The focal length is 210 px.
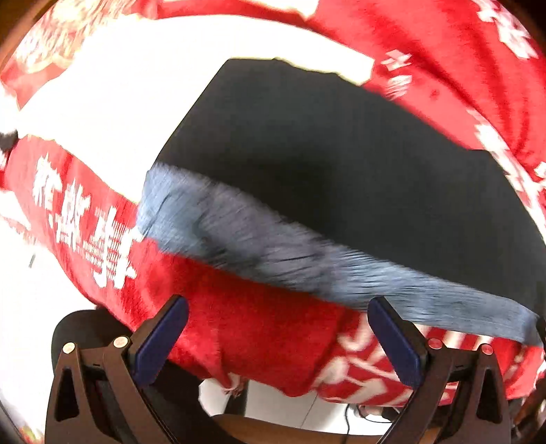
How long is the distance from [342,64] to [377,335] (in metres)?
0.30

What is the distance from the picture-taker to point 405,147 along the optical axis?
0.475 feet

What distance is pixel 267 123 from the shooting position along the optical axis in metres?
0.14

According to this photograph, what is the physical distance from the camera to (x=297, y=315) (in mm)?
129

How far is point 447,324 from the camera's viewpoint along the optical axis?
0.381 ft

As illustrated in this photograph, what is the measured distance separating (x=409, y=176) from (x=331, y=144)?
6.7cm

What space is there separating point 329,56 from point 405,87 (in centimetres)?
14.0

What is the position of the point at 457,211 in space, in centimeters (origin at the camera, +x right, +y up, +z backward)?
(15.8, 1.2, -13.4)

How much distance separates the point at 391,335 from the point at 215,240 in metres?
0.10

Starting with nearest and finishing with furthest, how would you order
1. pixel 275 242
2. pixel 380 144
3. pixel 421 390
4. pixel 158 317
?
pixel 421 390 → pixel 158 317 → pixel 275 242 → pixel 380 144

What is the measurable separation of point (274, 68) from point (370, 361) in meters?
0.25

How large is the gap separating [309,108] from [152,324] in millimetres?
167

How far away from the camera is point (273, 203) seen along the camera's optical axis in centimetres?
12.2

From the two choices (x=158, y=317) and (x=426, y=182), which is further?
(x=426, y=182)

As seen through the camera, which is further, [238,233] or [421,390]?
[238,233]

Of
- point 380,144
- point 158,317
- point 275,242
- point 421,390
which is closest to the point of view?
point 421,390

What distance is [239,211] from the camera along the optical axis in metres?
0.12

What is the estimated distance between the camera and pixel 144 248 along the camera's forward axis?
13.1 centimetres

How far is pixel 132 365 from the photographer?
5.1cm

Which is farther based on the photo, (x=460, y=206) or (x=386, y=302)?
(x=460, y=206)

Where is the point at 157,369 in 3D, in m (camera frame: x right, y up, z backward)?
(-0.048, -0.059, -0.063)

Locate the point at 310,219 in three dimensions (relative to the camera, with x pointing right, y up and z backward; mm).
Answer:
(22, 2, -123)

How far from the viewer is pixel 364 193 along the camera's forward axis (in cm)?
13.1
